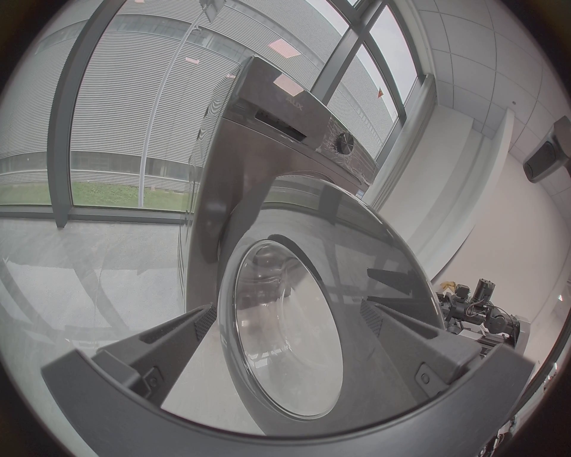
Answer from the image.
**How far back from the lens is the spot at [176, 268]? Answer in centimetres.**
about 68.7 cm

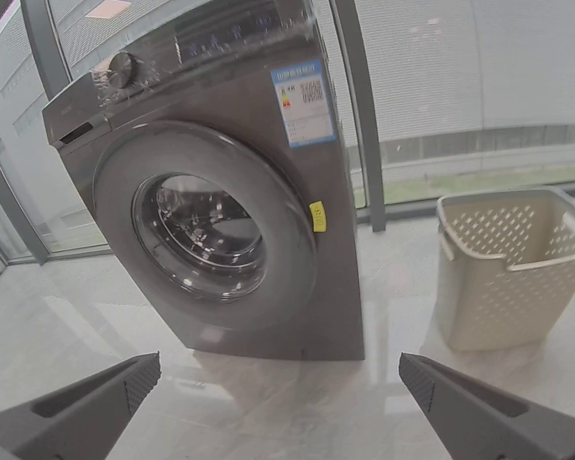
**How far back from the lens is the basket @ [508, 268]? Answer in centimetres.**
about 40.8 cm

